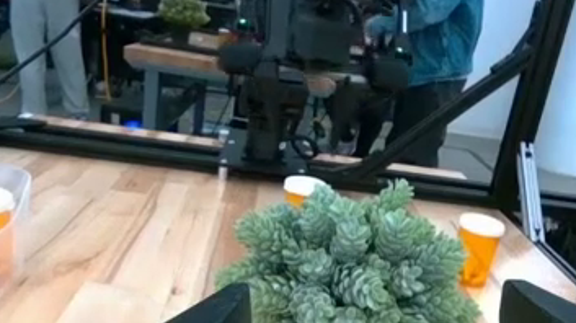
In this image, the depth of point (222, 180) is roughly 728 mm.
The distance between the lens and point (173, 201) is 632 mm.
Of point (332, 238) and point (565, 201), the lower depth value goes to point (332, 238).
